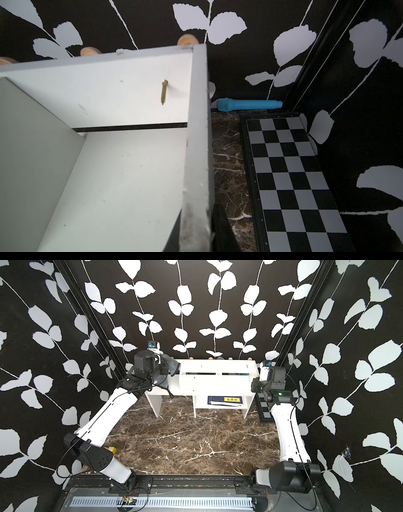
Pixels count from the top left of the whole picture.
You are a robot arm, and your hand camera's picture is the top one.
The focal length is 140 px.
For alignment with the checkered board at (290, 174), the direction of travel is right.
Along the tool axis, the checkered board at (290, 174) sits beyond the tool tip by 210 millimeters.
